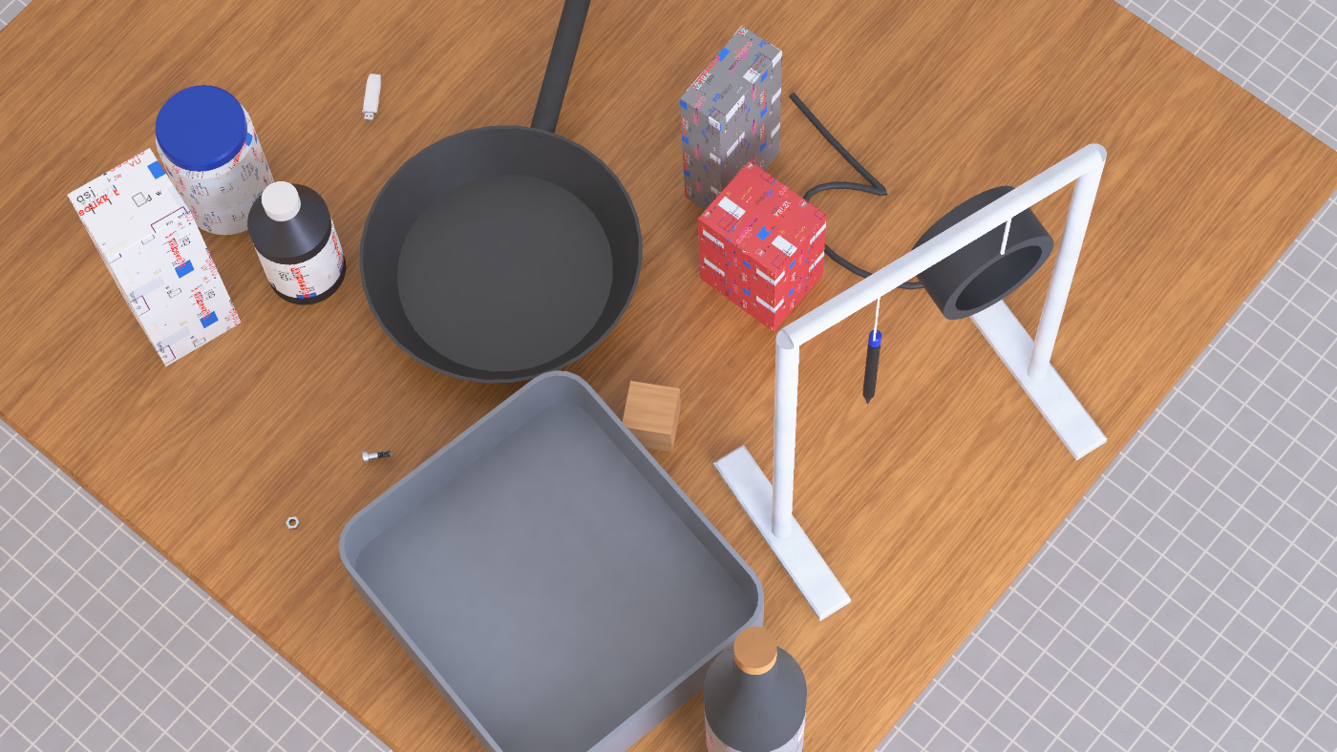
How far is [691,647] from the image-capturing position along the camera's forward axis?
212.9cm

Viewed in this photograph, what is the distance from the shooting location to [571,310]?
7.358 ft

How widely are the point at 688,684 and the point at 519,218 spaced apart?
455 millimetres

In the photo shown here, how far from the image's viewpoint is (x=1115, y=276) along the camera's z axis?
2.245m

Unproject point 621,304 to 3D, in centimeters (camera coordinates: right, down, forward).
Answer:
(-4.0, -6.0, 220.8)

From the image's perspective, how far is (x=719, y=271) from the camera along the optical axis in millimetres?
2207

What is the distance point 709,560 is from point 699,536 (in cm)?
2.2

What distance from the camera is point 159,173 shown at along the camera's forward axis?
206.1 centimetres

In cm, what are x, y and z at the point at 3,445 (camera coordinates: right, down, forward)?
(-80.1, 8.3, 316.3)

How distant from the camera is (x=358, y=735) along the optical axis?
9.897 ft

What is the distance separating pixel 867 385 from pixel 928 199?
35.7 centimetres

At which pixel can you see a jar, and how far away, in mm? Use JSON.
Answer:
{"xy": [212, 156], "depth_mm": 2160}

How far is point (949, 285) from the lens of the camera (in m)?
1.905

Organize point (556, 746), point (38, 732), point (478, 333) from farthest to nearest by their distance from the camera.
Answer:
point (38, 732) → point (478, 333) → point (556, 746)

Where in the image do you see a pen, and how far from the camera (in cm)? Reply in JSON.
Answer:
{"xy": [871, 365], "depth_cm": 193.0}

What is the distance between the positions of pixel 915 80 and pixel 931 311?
0.730ft

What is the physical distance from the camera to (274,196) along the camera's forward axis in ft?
7.019

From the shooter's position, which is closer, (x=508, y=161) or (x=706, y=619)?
(x=706, y=619)

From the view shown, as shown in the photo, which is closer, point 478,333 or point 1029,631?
point 478,333
